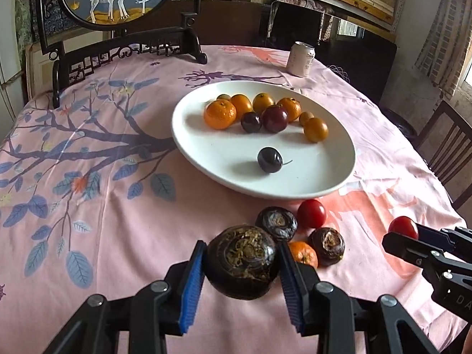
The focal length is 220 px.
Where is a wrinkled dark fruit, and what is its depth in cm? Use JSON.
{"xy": [240, 266], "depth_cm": 10.0}
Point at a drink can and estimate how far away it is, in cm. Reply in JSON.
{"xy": [301, 54], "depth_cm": 47.2}
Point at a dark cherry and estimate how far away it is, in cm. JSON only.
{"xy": [251, 124], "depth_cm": 29.1}
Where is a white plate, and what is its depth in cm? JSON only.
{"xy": [226, 155], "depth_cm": 26.9}
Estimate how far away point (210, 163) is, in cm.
25.2
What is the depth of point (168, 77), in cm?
40.5
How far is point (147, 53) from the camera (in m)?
0.51
